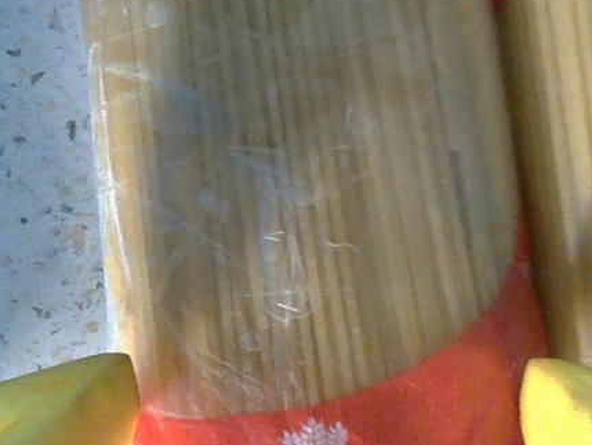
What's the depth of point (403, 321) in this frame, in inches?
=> 3.6 inches
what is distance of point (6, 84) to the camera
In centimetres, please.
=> 12.2 centimetres
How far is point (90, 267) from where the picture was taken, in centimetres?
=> 12.3 centimetres
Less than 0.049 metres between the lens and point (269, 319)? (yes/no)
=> No
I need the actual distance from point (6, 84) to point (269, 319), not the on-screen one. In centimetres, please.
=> 8.3 centimetres
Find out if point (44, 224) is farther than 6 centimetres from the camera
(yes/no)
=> Yes
